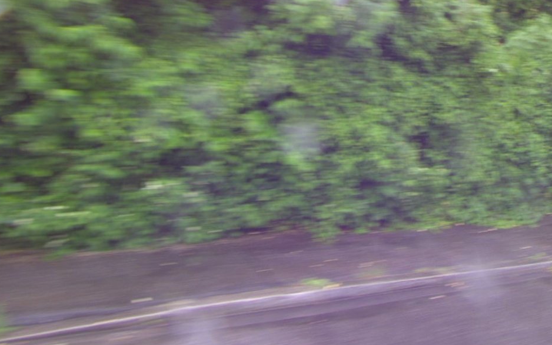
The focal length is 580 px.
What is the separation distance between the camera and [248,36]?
617 cm

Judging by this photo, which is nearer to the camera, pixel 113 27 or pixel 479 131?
pixel 113 27

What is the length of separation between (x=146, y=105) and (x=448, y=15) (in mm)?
3980

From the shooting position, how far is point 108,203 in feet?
18.4

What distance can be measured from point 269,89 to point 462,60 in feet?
9.28

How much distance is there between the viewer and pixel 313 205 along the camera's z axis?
21.2 ft

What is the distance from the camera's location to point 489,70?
6.75 m

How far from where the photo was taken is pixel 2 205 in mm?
5422

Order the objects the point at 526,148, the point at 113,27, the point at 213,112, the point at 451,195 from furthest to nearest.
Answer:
the point at 526,148, the point at 451,195, the point at 213,112, the point at 113,27

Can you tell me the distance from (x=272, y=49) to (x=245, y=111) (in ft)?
2.65

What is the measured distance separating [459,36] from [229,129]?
10.5 ft

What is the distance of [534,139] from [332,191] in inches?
131

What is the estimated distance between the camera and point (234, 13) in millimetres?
6734

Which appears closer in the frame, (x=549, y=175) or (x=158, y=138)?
(x=158, y=138)

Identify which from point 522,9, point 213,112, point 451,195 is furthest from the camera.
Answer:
point 522,9

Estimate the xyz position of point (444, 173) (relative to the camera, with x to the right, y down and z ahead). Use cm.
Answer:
(209, 3, 704)

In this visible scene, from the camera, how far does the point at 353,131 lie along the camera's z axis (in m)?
6.32

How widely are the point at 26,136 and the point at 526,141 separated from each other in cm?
582

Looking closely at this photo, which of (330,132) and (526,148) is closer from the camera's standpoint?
(330,132)

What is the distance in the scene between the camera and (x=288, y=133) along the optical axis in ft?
20.6

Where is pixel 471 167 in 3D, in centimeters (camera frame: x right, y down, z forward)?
(239, -4, 687)

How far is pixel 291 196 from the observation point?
6.28 metres

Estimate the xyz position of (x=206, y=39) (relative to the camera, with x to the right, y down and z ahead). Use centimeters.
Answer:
(-78, -144, 661)
